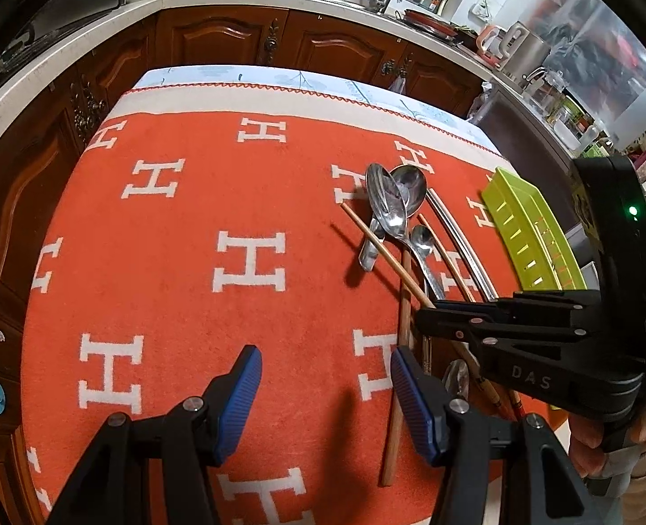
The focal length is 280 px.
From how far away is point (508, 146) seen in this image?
70.7cm

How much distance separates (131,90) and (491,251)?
48.9 centimetres

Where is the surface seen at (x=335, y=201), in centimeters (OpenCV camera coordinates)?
(1.0, -5.1, 22.4)

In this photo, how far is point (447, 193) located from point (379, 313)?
184 mm

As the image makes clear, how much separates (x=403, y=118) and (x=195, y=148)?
293 millimetres

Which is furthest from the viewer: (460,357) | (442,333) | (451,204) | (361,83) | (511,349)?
(361,83)

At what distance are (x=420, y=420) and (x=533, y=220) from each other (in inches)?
15.68

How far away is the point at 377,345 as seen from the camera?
17.1 centimetres

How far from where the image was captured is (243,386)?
0.296 feet

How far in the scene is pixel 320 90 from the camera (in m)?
0.342

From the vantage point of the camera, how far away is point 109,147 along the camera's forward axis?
189 mm

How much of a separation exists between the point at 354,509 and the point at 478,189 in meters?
0.374

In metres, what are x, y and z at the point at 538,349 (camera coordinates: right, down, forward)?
(0.093, 0.035, 0.087)

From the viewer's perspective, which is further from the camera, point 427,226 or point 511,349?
point 427,226

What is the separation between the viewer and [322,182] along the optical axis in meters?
0.230

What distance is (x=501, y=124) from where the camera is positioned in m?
0.718

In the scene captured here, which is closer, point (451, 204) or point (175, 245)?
point (175, 245)

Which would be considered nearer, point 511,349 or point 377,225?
point 511,349

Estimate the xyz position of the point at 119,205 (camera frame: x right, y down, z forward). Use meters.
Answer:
(-0.155, -0.046, 0.166)

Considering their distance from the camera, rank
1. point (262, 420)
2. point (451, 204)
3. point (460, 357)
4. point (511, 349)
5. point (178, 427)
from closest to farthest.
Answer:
point (178, 427), point (511, 349), point (262, 420), point (460, 357), point (451, 204)

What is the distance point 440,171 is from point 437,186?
0.037 metres

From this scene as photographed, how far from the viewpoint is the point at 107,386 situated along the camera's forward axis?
109mm

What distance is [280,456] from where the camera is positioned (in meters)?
0.120
